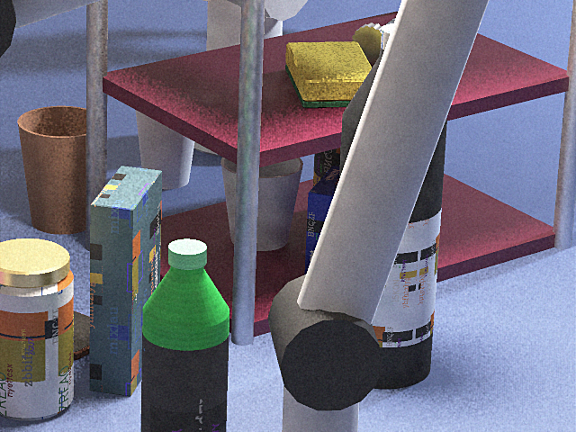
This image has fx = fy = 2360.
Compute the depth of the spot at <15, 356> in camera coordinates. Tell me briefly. Maybe 1.93 meters.
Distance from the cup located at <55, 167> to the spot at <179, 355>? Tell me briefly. roughly 0.47 meters
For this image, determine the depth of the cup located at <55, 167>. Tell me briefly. The depth is 2.27 meters.
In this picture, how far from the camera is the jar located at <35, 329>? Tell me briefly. About 1.92 meters.
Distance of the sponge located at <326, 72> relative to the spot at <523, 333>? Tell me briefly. They're about 0.30 meters apart.
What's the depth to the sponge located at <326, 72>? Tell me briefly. Close to 2.16 meters.
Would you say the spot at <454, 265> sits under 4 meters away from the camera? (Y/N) Y
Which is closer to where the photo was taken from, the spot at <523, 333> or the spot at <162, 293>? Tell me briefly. The spot at <162, 293> sits closer.
